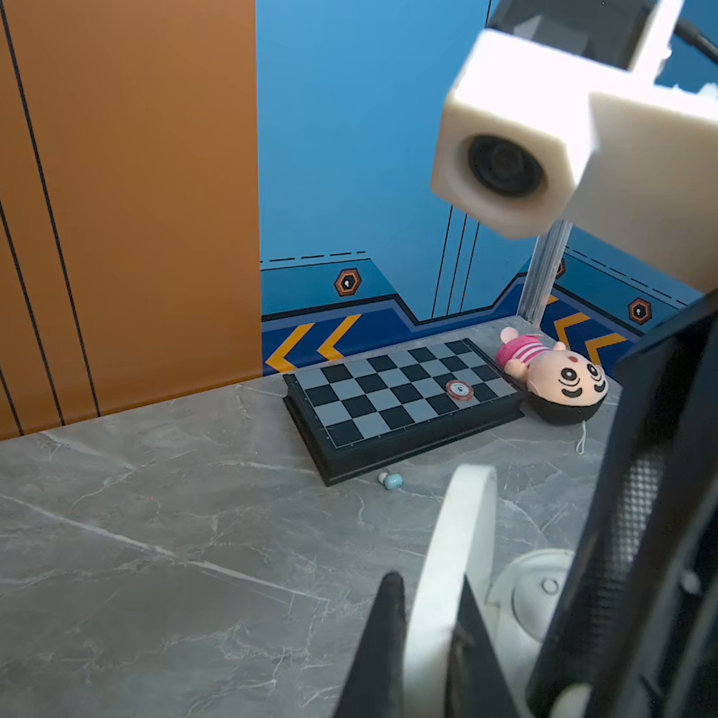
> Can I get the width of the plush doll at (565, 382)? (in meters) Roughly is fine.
It measures about 0.09 m.
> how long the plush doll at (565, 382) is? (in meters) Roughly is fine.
around 0.17 m
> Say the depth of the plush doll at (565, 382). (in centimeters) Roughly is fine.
62 cm or so.
